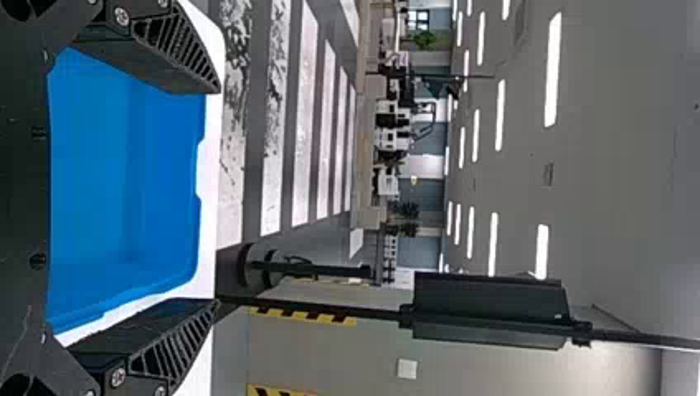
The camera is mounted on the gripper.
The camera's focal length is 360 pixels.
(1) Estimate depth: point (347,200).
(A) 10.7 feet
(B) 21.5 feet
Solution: (B)
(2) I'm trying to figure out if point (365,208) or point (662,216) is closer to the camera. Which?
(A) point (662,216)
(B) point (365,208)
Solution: (A)
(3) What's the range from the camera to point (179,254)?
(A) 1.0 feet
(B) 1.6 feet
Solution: (B)
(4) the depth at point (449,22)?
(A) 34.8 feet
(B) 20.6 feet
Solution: (A)
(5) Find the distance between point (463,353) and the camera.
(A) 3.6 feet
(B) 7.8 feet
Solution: (B)
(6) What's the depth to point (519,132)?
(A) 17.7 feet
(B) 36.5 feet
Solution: (A)
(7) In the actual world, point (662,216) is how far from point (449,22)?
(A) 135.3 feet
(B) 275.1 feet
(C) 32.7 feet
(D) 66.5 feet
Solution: (C)
